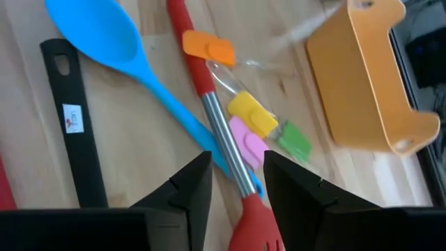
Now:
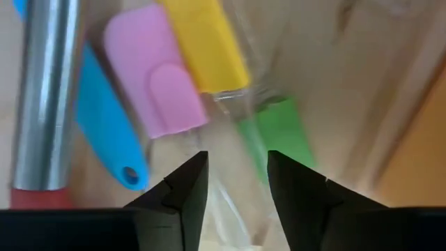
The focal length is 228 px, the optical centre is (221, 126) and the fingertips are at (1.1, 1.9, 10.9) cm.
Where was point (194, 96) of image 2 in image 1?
[260, 141]
